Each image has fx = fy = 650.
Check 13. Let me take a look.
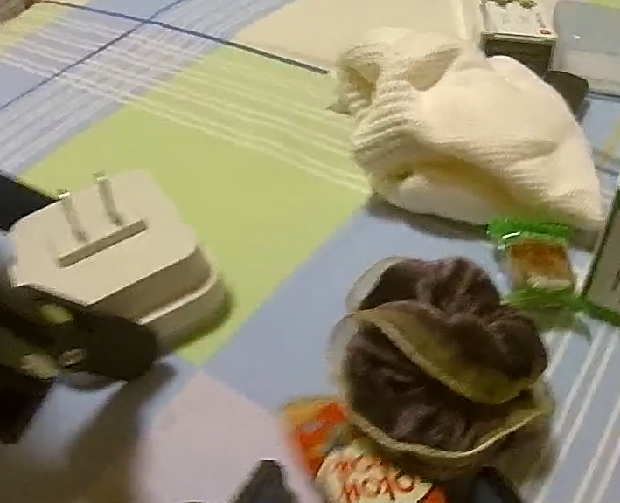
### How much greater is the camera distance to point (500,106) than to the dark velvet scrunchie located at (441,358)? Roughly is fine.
0.08m.

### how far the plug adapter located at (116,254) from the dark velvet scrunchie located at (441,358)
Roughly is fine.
0.10m.

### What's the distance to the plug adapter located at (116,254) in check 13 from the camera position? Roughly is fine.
0.19m.

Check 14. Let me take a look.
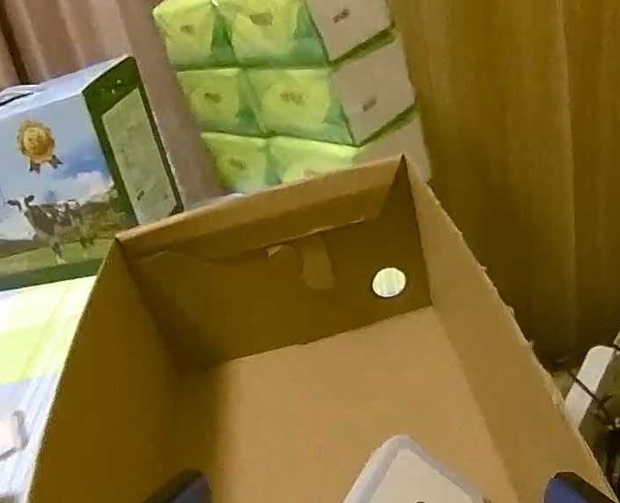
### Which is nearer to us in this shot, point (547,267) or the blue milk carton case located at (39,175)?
The blue milk carton case located at (39,175).

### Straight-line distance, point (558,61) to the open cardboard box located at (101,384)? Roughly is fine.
0.65m.

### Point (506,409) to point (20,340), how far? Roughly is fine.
0.51m.

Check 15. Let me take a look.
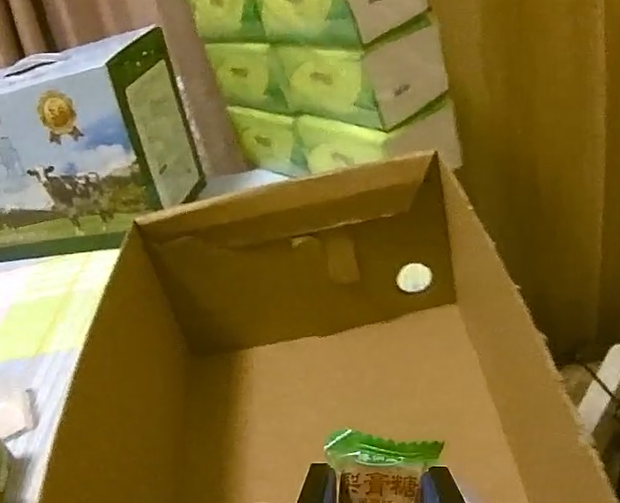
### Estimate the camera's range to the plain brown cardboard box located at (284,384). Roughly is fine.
0.45m.

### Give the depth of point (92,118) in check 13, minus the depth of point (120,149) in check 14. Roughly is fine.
-0.33m.

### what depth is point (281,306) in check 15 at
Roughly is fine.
0.47m.

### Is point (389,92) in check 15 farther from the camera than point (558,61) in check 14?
No.

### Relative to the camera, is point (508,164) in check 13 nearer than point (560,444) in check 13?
No.

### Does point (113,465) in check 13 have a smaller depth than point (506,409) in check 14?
Yes.

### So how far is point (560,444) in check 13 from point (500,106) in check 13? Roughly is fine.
0.12m.

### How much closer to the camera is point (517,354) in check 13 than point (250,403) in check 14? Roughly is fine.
0.31m.

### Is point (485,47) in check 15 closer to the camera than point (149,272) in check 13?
No.

